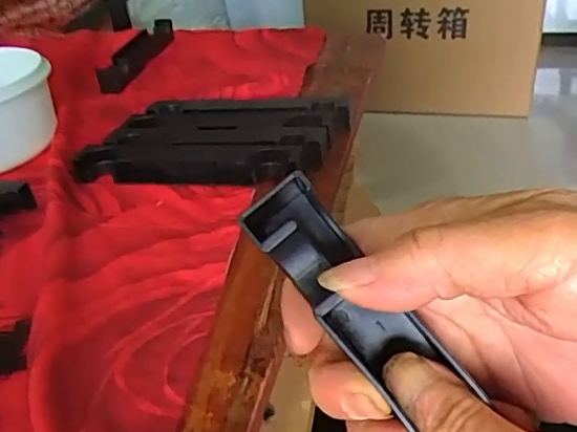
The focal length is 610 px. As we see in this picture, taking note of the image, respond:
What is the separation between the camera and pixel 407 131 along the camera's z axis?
147.9 centimetres

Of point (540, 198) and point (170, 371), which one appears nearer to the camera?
point (540, 198)

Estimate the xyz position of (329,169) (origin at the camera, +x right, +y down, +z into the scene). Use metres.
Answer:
(0.035, -0.039, 0.505)

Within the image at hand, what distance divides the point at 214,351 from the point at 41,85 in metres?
0.35

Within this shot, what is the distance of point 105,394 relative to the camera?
1.080 ft

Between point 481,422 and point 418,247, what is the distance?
4.9cm

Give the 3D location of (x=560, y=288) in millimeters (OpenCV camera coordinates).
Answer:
(69, 19, 154)

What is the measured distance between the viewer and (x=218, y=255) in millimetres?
412

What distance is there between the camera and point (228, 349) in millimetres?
352

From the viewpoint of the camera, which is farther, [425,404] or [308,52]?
[308,52]

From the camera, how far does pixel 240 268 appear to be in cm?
40.1

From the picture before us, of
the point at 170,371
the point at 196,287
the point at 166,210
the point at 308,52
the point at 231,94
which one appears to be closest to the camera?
the point at 170,371

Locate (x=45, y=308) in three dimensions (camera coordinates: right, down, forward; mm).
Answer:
(-148, 56, 368)

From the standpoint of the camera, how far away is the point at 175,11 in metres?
1.96

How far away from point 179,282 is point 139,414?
0.10m

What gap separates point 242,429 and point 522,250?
0.646 ft

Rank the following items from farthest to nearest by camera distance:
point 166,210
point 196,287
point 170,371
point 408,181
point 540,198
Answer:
point 408,181, point 166,210, point 196,287, point 170,371, point 540,198

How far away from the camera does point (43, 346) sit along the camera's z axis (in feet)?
1.13

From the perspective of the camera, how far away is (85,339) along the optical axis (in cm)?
36.2

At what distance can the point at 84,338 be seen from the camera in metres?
0.36

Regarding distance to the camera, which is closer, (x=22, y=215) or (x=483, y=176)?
(x=22, y=215)

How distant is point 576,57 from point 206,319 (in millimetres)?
1811

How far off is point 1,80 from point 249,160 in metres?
0.30
